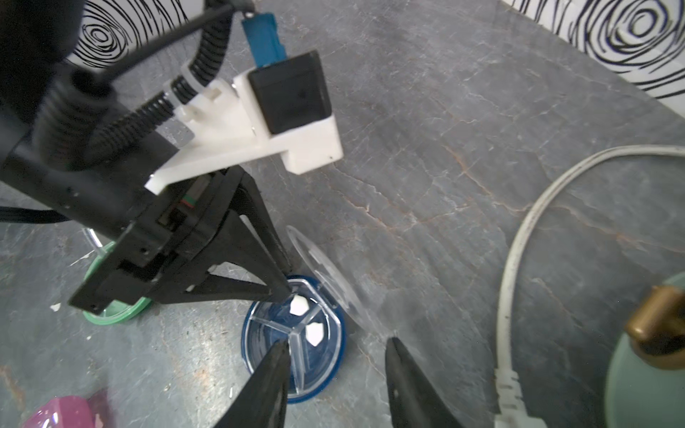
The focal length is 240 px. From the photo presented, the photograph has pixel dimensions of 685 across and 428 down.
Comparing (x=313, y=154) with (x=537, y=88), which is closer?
(x=313, y=154)

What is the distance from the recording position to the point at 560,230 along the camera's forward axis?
177 millimetres

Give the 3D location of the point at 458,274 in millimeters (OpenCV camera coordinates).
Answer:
(90, 42, 176)

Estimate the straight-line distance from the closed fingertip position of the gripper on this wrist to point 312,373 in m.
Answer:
0.08

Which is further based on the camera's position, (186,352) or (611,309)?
(186,352)

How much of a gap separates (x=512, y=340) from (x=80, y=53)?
27.97 inches

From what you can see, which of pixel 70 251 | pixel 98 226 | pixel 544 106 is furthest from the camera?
pixel 70 251

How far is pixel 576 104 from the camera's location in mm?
218

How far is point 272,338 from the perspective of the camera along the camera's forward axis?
0.17 metres

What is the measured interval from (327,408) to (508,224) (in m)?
0.18

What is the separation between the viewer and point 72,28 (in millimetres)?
85

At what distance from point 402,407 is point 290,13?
45.8 cm

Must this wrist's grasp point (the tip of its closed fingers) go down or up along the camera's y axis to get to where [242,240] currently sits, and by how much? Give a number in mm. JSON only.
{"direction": "up", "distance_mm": 36}

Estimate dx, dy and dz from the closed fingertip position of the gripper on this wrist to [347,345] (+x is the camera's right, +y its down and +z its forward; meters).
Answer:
(0.007, 0.037, 0.075)

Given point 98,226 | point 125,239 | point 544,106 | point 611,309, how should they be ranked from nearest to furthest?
point 125,239 → point 98,226 → point 611,309 → point 544,106

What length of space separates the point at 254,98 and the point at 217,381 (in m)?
0.18

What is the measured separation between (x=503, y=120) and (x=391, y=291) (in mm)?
183

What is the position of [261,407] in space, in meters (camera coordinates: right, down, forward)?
(-0.020, 0.048, 0.063)

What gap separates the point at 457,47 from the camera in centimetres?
27.5

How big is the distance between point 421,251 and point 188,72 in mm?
176

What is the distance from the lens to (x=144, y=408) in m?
0.17

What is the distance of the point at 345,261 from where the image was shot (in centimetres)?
19.5

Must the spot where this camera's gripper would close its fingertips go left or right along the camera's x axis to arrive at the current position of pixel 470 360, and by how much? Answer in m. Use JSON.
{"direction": "right", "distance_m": 0.086}

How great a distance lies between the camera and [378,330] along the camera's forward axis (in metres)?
0.17

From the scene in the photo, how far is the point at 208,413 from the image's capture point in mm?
167

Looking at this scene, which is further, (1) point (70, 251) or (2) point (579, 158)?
(1) point (70, 251)

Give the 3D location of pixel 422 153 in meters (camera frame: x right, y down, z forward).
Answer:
(0.081, -0.051, 0.224)
